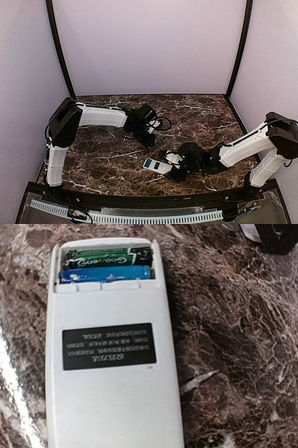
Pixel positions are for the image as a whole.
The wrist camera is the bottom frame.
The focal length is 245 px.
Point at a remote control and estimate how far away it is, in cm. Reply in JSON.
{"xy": [115, 384], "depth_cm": 9.2}
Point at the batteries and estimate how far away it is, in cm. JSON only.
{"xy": [107, 266], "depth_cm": 11.3}
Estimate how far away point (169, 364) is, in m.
0.097
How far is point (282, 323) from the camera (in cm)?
12.6
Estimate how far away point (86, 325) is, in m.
0.098
